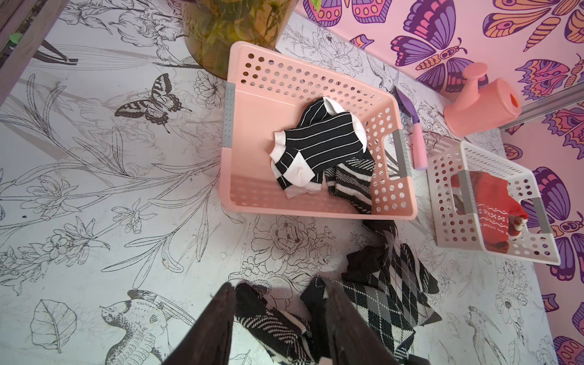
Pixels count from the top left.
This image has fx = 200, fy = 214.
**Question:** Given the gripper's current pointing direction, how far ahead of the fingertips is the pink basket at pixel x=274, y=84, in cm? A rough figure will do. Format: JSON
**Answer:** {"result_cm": 30}

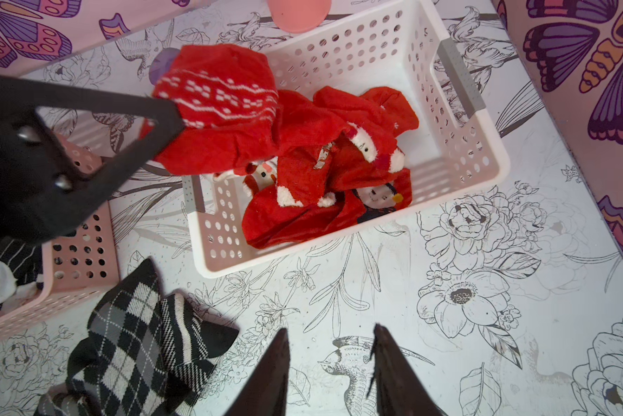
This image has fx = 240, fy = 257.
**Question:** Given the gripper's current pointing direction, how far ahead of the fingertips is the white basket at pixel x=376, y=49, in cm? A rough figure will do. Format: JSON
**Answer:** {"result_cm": 29}

